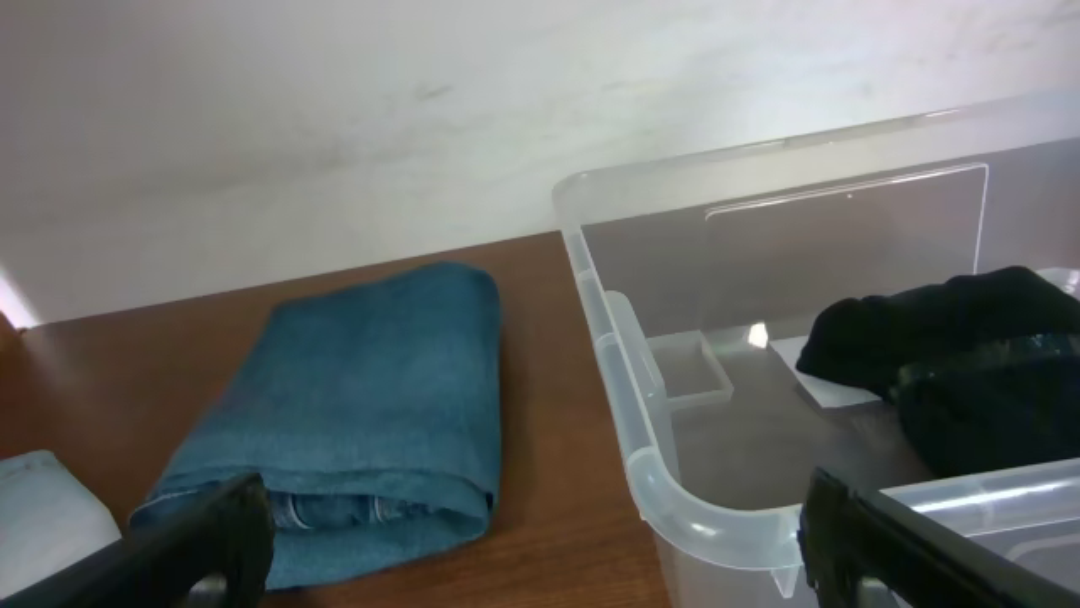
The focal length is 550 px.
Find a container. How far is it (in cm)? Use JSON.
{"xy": [726, 238], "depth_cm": 37.4}
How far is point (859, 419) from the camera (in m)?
0.315
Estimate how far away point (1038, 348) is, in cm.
27.7
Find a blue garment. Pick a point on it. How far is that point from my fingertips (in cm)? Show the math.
Where the fingertips would meet: pixel (536, 499), depth ≈ 9.5 cm
Blue garment: pixel (355, 414), depth ≈ 31.7 cm
Forward = object depth - fingertip depth = 31.7 - 9.5 = 22.2 cm
Right of the fingertips ≈ -10.7 cm
Down from the fingertips ≈ 2.9 cm
Straight-line distance = √(forward² + right² + down²) = √(22.2² + (-10.7)² + 2.9²) = 24.8 cm
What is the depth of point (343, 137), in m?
0.564
